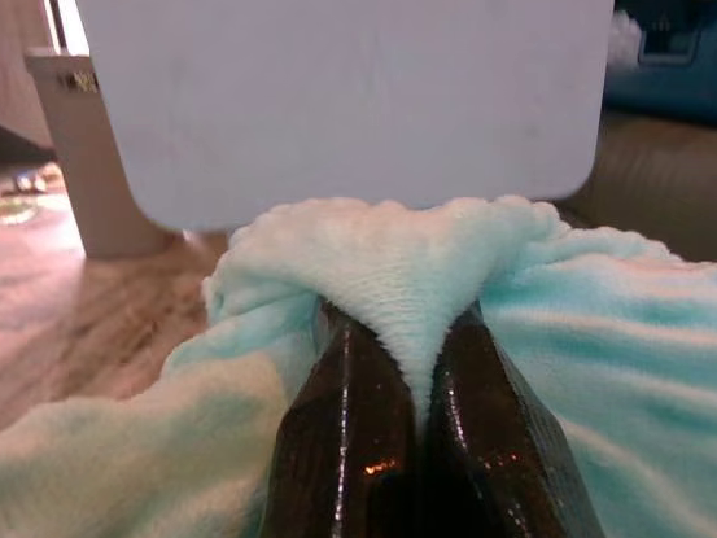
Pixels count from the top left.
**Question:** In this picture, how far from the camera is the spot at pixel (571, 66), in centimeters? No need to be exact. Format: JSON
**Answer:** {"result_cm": 38}

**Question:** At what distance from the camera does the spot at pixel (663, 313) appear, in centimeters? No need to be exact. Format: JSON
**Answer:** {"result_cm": 10}

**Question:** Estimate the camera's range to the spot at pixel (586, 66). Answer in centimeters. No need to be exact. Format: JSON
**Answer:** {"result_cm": 39}

